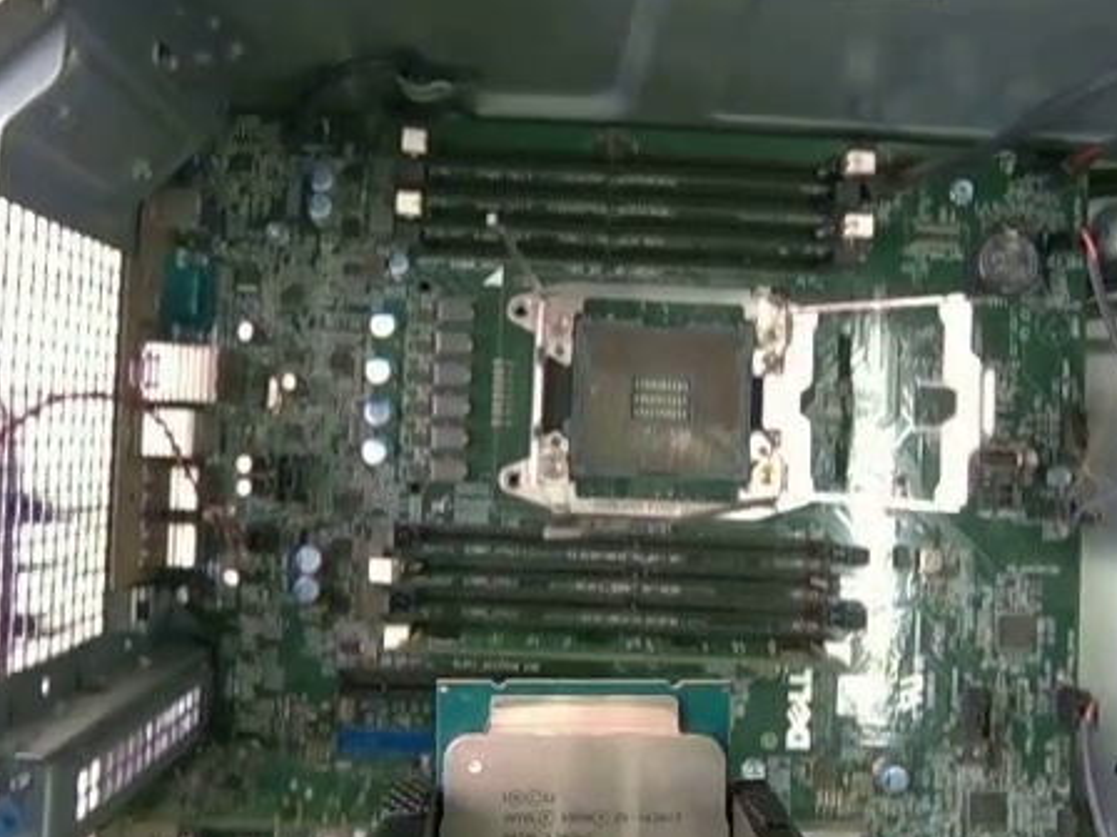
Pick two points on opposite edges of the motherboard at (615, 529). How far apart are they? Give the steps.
Physical span ≈ 30.1 cm
Edge pixels: (153, 513), (1075, 545)
Span in pixels = √((1075 - 153)² + (545 - 513)²) = 923 px
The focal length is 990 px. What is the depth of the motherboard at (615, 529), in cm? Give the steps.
Depth = focal length × physical span / span in pixels = 990 × 30.1 / 923 = 32.3 cm
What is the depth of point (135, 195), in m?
0.271
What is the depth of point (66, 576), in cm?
26.2
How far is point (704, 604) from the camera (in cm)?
32.0
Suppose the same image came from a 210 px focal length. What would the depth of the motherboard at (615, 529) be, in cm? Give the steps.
Depth = focal length × physical span / span in pixels = 210 × 30.1 / 923 = 6.8 cm
